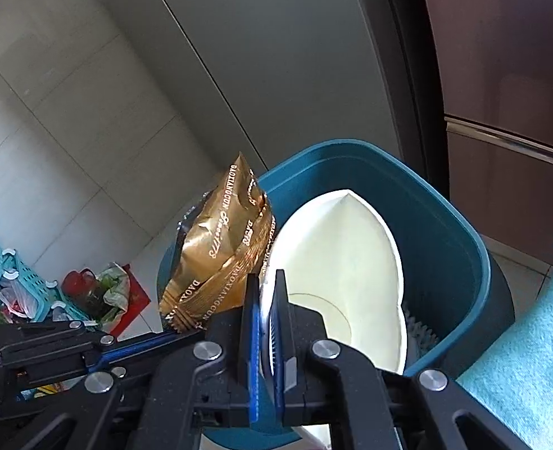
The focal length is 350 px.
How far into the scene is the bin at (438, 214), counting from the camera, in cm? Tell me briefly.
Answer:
20.5 cm from the camera.
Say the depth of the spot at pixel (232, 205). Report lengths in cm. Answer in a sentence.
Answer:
It's roughly 17.9 cm from the lens.
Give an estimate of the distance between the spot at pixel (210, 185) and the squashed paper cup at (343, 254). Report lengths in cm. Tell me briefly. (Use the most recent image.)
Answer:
approx 139.2 cm
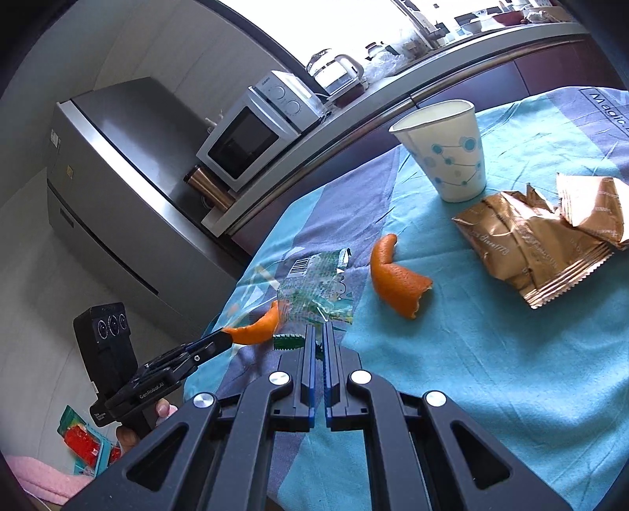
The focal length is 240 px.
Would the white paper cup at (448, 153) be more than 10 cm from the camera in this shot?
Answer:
yes
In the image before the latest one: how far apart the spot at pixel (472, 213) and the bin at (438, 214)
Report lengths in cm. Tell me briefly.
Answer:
Close to 60.1 cm.
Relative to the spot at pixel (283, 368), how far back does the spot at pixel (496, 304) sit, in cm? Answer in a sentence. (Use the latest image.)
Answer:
The spot at pixel (496, 304) is farther by 2.2 cm.
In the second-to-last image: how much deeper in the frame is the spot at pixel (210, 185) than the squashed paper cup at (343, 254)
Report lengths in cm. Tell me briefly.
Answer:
Roughly 134.3 cm.
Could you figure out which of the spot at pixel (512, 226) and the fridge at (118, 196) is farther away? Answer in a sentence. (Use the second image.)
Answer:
The fridge at (118, 196) is further away.
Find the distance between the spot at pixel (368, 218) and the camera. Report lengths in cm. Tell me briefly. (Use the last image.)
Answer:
Approximately 27.2 cm.
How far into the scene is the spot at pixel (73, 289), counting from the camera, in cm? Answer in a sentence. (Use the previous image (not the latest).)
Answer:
The camera is 116.6 cm from the spot at pixel (73, 289).
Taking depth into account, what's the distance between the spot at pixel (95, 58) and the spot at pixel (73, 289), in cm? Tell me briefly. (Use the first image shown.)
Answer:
About 86.6 cm.
